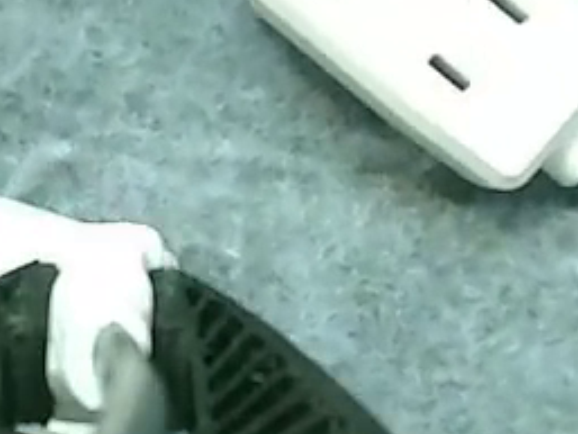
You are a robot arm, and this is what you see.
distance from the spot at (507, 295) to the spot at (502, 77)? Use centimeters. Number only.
3.7

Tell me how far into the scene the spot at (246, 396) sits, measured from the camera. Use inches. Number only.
4.3

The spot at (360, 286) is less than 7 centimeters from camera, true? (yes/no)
No.

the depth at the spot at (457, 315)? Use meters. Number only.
0.162

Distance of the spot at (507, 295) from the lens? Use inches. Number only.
6.4

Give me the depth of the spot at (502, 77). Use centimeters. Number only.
14.2

